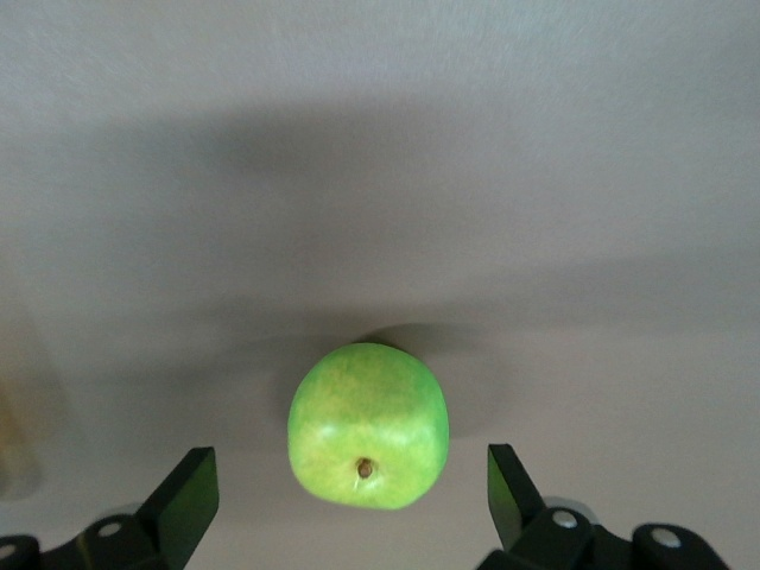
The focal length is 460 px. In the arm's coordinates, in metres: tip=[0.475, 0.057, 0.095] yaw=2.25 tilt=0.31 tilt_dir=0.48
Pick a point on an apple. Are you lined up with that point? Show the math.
Apple: at (369, 426)
Where the gripper would land: (365, 365)
Gap right in the picture ≈ 0.003 m
Gap up in the picture ≈ -0.017 m
Picture right, in the arm's axes = (cos(yaw), sin(yaw)) = (cos(2.25), sin(2.25)) = (-0.628, 0.778)
Picture up, in the arm's axes = (-sin(yaw), cos(yaw)) = (-0.778, -0.628)
Move = gap right × picture right + gap up × picture up = 0.003 × (-0.628, 0.778) + (-0.017) × (-0.778, -0.628) = (0.011, 0.013) m
Target = tip + move = (0.475, 0.057) + (0.011, 0.013) = (0.486, 0.070) m
Distance to move = √(0.011² + 0.013²) = 0.017 m
Lined up (within 0.02 m)? 0.017 < 0.02, so yes
